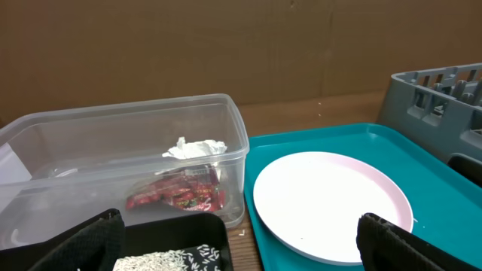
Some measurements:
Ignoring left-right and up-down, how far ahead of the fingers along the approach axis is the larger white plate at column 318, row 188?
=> 0.201 m.
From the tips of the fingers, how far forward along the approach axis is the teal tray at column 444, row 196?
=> 0.188 m.
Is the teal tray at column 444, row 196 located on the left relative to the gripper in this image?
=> No.
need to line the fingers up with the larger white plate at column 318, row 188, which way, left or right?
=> Right.
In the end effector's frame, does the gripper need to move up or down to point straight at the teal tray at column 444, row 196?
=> Down.
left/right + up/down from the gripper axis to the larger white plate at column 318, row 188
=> Right by 0.107 m, down by 0.142 m.
